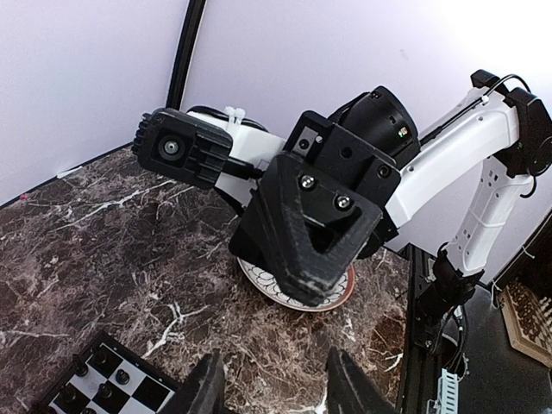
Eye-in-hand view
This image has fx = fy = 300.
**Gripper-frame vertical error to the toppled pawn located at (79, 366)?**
down by 0.160 m

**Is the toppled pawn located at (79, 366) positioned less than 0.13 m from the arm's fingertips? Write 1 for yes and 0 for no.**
0

